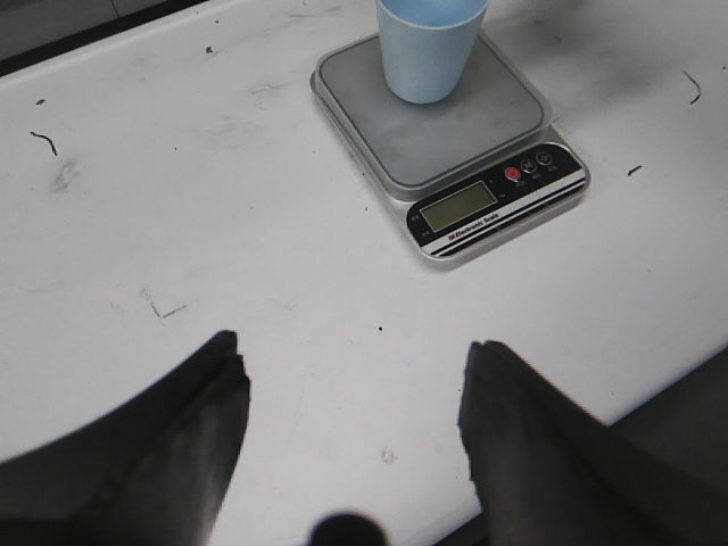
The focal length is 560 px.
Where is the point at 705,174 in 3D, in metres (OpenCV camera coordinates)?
(0.267, -0.057, 0.441)

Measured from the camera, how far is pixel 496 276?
39.9cm

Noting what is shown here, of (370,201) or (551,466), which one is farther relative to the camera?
(370,201)

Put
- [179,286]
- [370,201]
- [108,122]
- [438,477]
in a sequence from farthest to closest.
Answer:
[108,122], [370,201], [179,286], [438,477]

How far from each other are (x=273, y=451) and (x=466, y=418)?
0.839ft

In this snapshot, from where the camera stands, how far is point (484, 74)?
0.439 m

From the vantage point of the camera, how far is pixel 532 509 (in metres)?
0.088

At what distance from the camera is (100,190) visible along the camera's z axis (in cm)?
43.4

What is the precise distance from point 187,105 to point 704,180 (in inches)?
16.58

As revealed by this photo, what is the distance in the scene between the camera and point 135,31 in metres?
0.511

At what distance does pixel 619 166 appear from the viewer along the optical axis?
1.457 feet

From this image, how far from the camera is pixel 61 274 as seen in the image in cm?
40.1

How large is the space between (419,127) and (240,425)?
1.085ft

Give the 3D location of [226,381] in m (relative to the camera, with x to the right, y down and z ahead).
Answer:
(-0.026, 0.025, 0.105)

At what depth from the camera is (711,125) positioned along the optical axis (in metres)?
0.463

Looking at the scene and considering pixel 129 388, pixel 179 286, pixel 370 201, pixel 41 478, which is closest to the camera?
pixel 41 478

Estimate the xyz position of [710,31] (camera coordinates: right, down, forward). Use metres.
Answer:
(0.315, -0.198, 0.513)

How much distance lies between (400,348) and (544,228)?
0.144m

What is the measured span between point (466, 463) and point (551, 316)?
0.116 m

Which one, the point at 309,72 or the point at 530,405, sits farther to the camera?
the point at 309,72

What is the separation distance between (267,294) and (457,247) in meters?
0.137

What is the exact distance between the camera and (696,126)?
0.462 m

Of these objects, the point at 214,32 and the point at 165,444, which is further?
the point at 214,32
